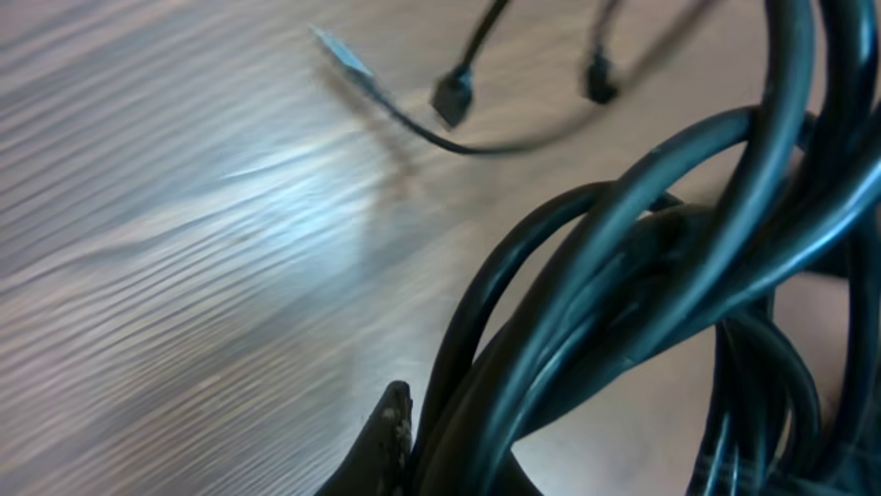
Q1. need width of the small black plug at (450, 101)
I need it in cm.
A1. 2.2

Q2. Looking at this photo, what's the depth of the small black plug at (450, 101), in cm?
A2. 27.5

